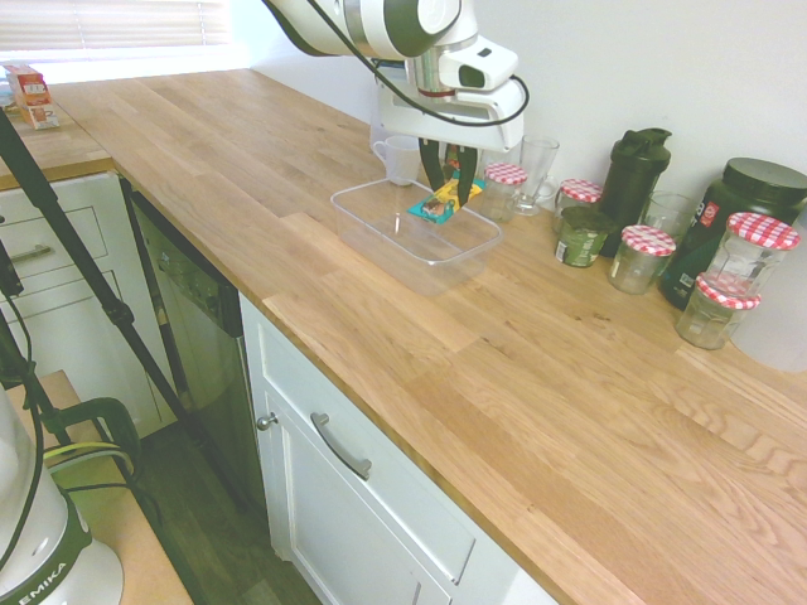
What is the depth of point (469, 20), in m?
0.530
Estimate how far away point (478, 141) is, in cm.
60.0
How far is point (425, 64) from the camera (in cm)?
54.8
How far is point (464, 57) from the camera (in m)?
0.538
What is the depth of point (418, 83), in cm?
57.0
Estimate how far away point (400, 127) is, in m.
0.660
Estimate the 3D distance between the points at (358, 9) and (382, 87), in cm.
18.9
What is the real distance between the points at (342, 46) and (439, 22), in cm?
10.0
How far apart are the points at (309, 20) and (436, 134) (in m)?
0.209
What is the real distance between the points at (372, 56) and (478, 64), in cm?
12.1
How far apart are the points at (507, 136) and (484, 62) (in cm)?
8.5
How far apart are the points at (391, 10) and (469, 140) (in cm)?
20.6
